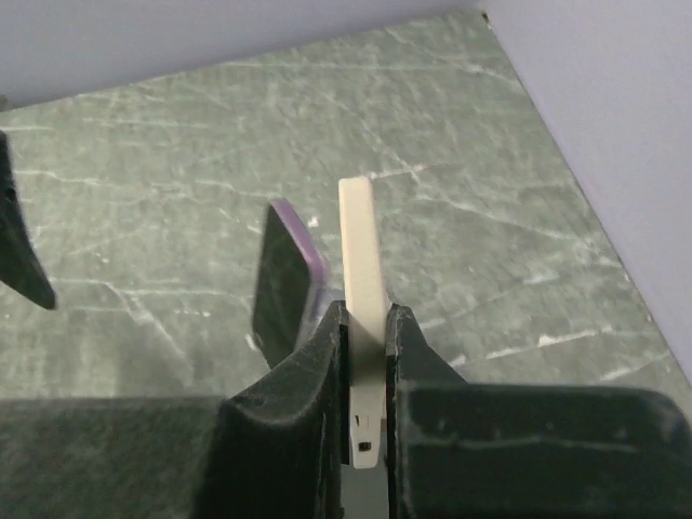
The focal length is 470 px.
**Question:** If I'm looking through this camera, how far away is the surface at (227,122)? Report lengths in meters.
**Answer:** 0.605 m

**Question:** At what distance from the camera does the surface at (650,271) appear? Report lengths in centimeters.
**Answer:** 36.7 cm

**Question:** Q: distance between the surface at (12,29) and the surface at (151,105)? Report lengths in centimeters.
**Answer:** 18.9 cm

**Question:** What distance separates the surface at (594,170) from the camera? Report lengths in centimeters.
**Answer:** 42.8 cm

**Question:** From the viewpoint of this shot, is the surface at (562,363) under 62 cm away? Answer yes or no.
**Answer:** yes

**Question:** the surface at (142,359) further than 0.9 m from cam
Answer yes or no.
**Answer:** no

